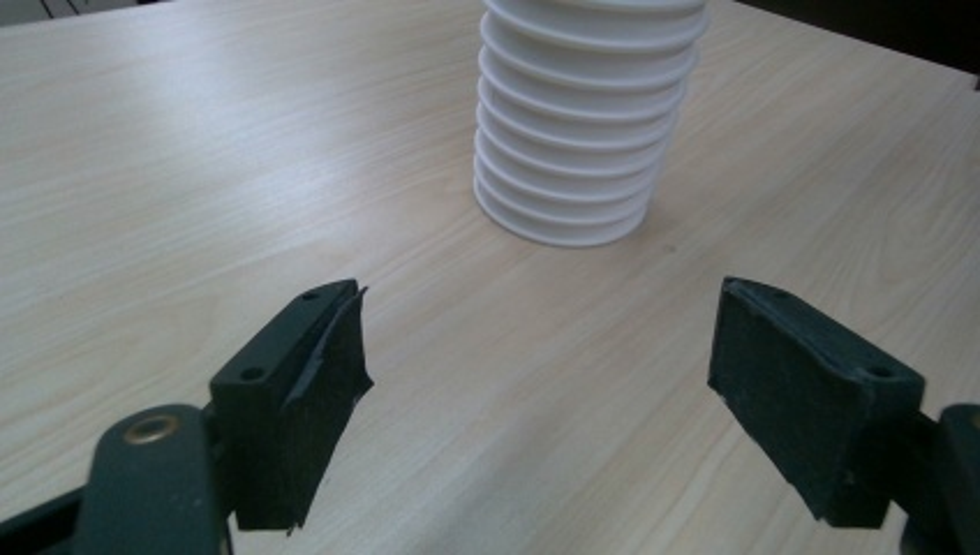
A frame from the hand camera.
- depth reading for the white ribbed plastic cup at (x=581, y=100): 18.2 centimeters
